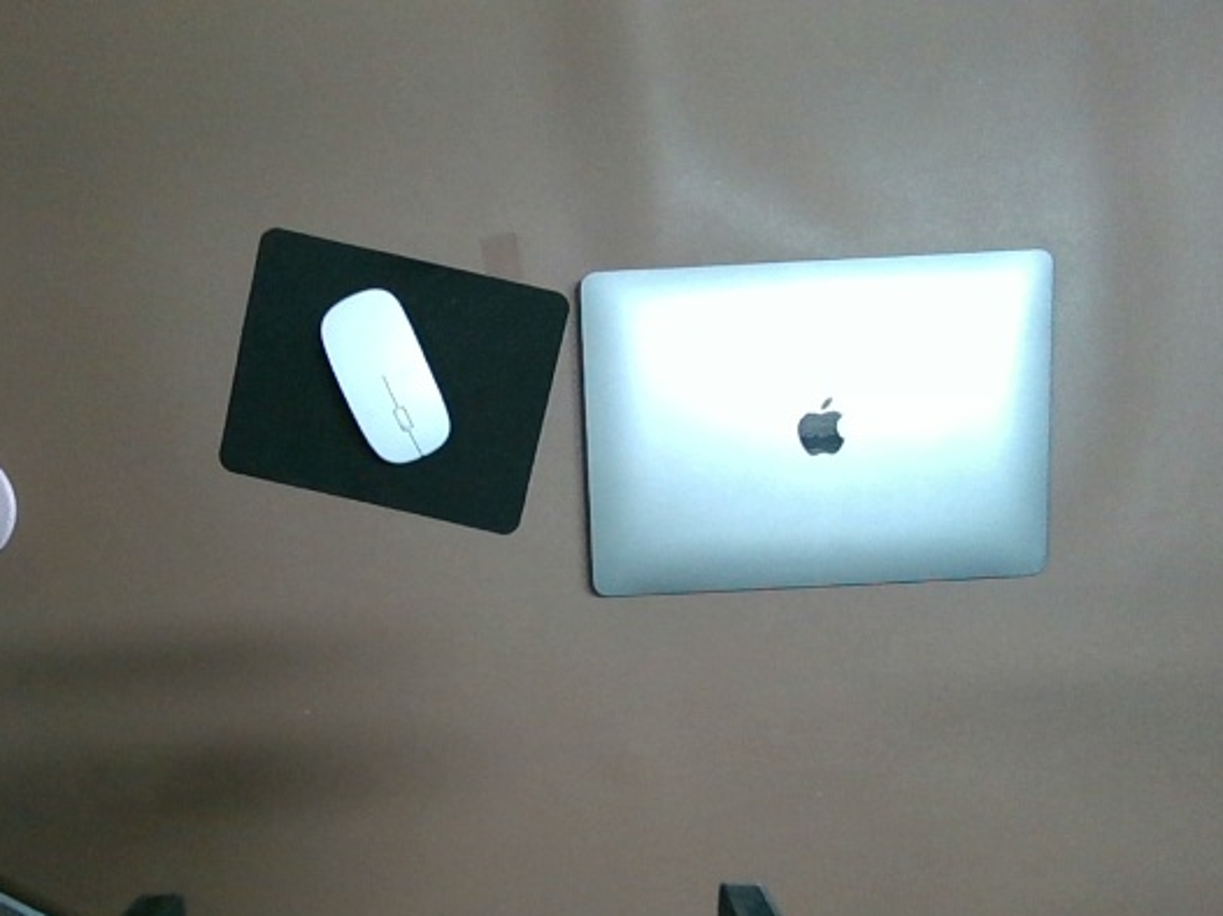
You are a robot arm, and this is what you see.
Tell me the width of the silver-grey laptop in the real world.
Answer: 20.9cm
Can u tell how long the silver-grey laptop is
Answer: 30.1cm
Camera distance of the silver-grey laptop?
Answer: 58.7cm
